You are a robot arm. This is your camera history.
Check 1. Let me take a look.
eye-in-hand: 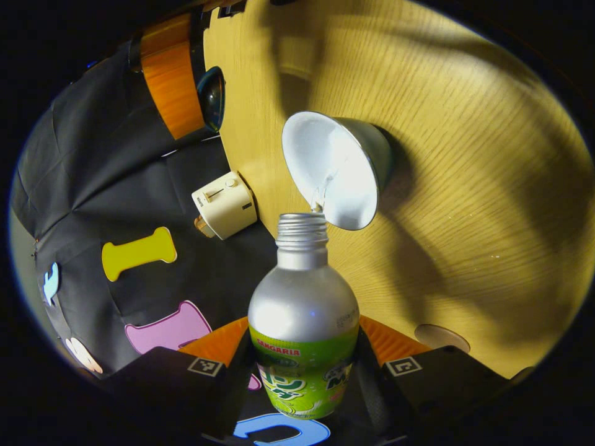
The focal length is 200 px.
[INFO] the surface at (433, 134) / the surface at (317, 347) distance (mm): 154
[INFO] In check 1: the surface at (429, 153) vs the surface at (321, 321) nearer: surface at (321, 321)
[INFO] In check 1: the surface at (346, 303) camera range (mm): 89
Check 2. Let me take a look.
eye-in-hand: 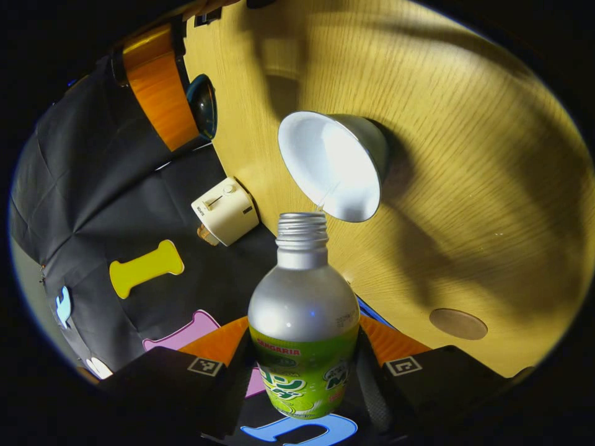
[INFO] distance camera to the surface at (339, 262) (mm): 405
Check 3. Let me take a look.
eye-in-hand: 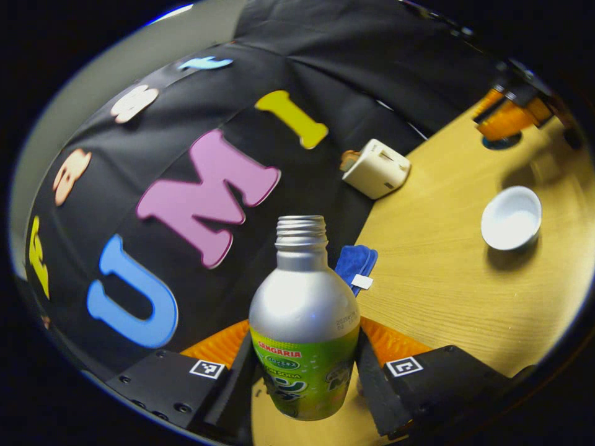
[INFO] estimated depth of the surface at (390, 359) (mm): 68
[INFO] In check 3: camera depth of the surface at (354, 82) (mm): 674
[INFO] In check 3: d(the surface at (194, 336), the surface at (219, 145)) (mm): 607
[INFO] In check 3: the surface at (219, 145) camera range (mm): 520
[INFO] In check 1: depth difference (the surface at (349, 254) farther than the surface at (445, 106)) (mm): 220
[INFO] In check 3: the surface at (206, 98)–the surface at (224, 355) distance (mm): 809
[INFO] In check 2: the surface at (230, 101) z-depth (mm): 279
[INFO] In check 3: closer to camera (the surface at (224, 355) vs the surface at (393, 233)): surface at (224, 355)
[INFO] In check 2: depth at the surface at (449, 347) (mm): 55
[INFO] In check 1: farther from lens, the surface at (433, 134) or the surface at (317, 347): surface at (433, 134)
